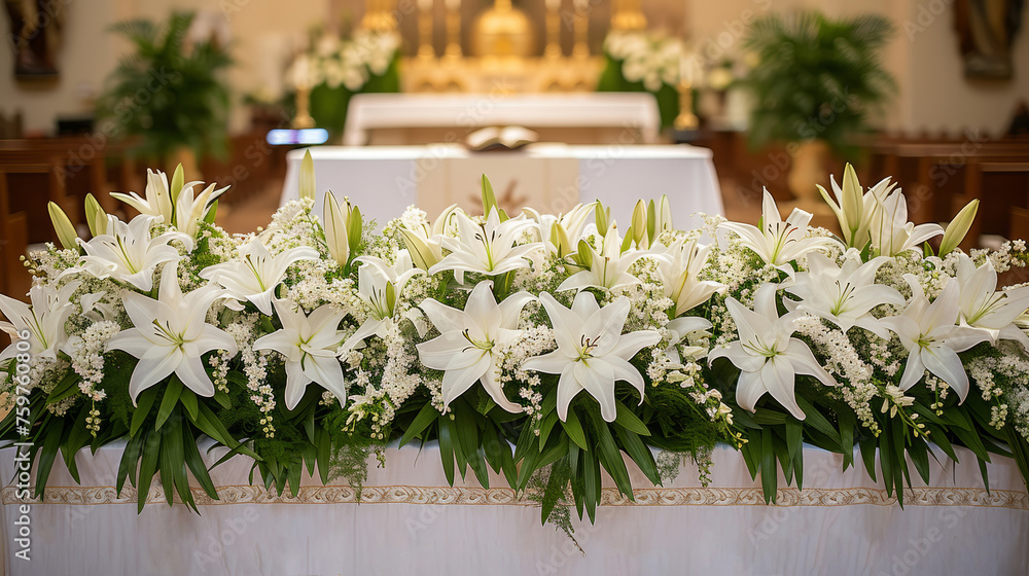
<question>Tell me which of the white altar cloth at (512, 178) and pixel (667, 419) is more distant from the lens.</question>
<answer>The white altar cloth at (512, 178) is deeper.</answer>
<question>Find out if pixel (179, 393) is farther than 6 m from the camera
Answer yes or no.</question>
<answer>no</answer>
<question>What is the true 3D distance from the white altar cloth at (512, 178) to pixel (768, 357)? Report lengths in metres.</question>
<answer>Close to 2.29 m.</answer>
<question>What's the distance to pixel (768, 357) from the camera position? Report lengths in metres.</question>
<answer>I'd say 2.72 m.</answer>
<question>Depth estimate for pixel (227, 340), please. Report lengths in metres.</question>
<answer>Approximately 2.70 m.</answer>
